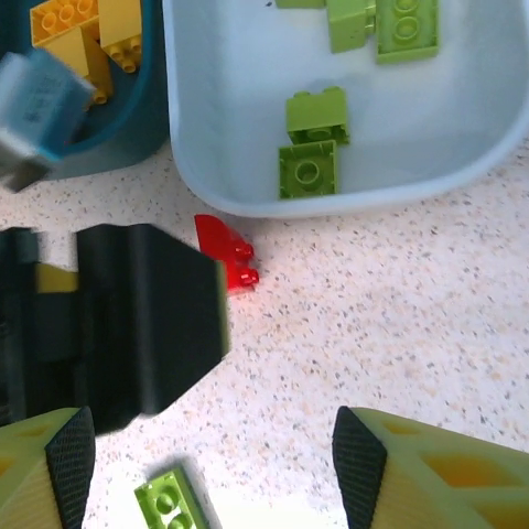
the yellow brick at (74,46) offset from gripper (L/R): 9 centimetres left.
forward distance from the fingertips along the approach axis to the yellow brick at (74,46): 26 centimetres.
